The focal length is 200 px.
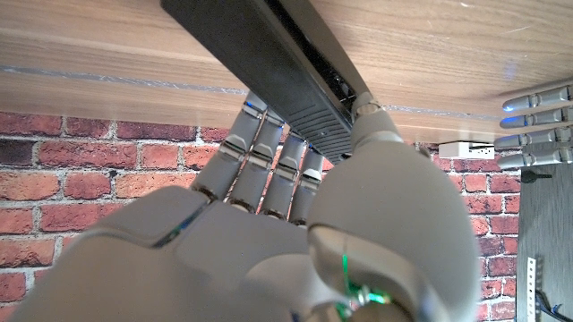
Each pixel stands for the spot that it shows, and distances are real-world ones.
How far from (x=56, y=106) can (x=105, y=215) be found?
23.7 cm

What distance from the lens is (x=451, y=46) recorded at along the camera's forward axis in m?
0.182

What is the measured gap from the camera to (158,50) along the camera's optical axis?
19.9 cm

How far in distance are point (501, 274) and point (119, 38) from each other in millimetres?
1150

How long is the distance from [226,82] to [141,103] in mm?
203

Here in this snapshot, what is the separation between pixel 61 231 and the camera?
1.536 feet

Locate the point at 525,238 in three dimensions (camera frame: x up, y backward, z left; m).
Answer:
(-0.465, -1.418, -1.679)

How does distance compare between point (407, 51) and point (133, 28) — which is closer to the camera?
point (133, 28)

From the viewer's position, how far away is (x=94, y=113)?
0.433 m

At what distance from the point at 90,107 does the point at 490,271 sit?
122.7cm

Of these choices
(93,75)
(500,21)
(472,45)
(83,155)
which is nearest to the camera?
(500,21)

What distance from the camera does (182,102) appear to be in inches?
13.65

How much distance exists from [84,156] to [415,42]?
2.242ft

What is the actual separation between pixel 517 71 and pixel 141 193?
0.700 m

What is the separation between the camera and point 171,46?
19.2cm

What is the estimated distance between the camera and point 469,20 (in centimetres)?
15.1

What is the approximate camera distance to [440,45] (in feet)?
0.590

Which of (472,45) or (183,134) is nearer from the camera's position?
(472,45)

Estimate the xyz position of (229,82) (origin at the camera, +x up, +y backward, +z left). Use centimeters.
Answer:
(10.5, -26.6, 8.1)

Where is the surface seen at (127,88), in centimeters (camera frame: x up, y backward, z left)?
(10.8, -29.4, 24.0)

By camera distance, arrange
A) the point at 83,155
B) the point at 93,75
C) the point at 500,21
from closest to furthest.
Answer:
the point at 500,21 < the point at 93,75 < the point at 83,155

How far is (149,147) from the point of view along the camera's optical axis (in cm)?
50.7

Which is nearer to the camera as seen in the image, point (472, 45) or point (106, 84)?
point (472, 45)
